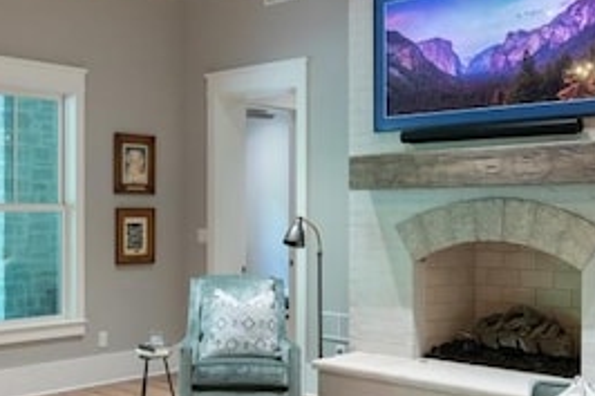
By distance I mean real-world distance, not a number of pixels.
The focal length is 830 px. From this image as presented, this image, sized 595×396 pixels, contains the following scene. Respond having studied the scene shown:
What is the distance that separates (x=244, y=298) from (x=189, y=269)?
217 centimetres

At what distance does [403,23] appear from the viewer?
5.36m

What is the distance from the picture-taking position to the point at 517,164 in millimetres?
4774

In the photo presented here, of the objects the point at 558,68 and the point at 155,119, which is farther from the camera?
the point at 155,119

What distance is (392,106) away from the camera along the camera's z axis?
540 cm

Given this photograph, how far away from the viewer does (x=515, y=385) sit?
456 cm

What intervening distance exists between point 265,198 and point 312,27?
257 cm

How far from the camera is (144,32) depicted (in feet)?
21.9

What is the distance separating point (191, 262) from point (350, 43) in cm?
233

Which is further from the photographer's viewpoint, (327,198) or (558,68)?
(327,198)

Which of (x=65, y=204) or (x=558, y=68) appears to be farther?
(x=65, y=204)

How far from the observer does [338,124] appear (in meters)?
5.93

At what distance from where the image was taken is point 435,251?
5270mm

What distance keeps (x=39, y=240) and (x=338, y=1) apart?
279 centimetres

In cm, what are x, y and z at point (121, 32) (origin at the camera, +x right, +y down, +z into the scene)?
(-140, -131, 652)

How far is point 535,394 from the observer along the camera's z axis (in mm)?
3078

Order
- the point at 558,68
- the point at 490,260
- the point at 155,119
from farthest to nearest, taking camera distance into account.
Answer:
the point at 155,119 > the point at 490,260 > the point at 558,68

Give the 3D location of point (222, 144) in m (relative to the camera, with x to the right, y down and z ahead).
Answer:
(-0.63, -0.44, 6.79)

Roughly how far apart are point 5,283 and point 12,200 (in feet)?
1.98

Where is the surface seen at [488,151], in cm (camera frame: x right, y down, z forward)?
(107, -26, 488)

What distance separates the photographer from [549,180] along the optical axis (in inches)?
184

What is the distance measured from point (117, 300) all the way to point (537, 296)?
3.12 meters

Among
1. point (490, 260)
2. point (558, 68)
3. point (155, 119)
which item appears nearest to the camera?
point (558, 68)
